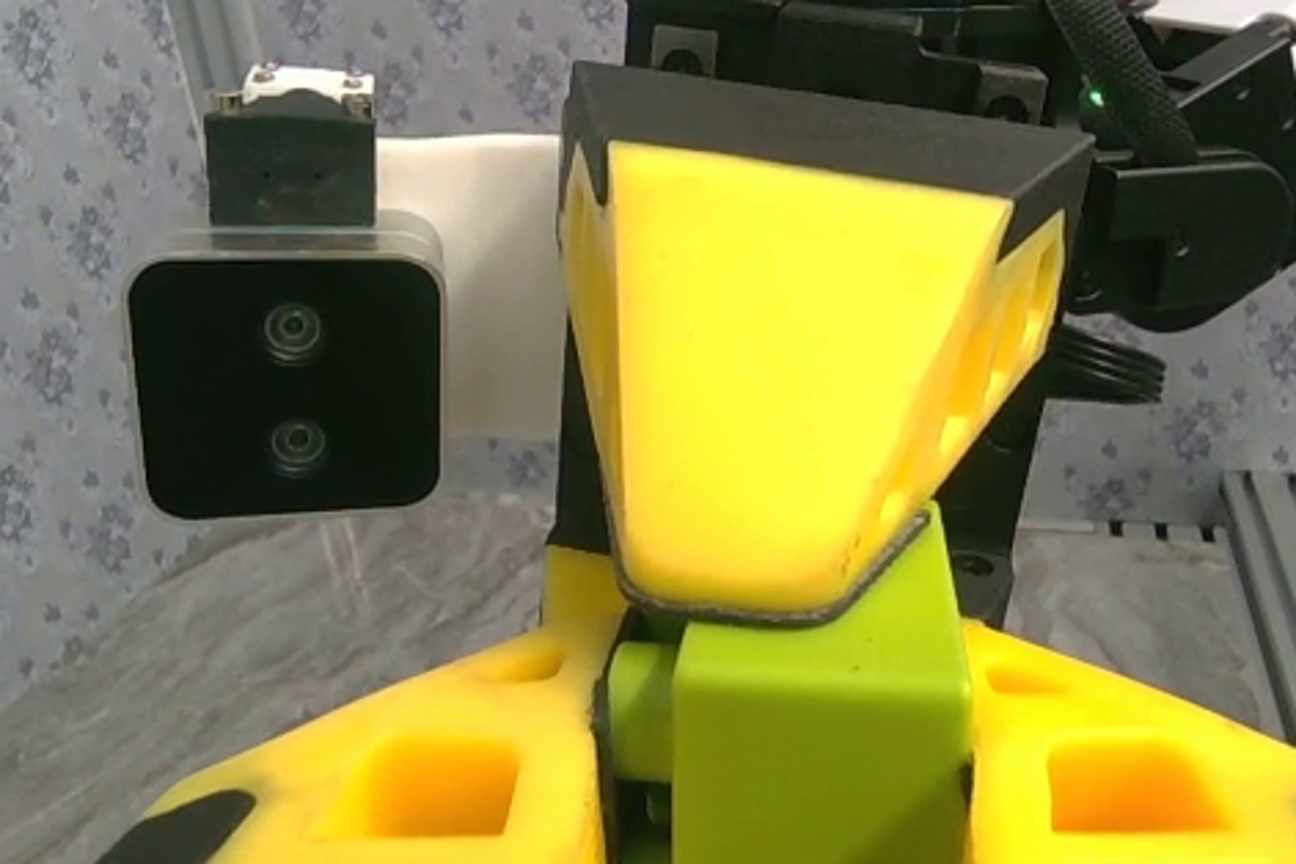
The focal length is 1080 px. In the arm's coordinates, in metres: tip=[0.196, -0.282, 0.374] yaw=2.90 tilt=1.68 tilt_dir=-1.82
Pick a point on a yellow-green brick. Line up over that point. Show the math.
Yellow-green brick: pixel (804, 722)
Going straight down, the gripper lands at: (777, 688)
Gap right in the picture ≈ 0.004 m
Gap up in the picture ≈ -0.020 m
Picture right, in the arm's axes = (cos(yaw), sin(yaw)) = (cos(2.90), sin(2.90)) = (-0.971, 0.239)
Picture up, in the arm's axes = (-sin(yaw), cos(yaw)) = (-0.239, -0.971)
Move = gap right * picture right + gap up * picture up = 0.004 * (-0.971, 0.239) + (-0.020) * (-0.239, -0.971) = (0.001, 0.020) m
Goal = tip + move = (0.196, -0.282) + (0.001, 0.020) = (0.197, -0.262) m
Length of the move = sqrt(0.001^2 + 0.020^2) = 0.02002 m
Lined up to begin with (within 0.02 m)? 0.02002 >= 0.02, so no
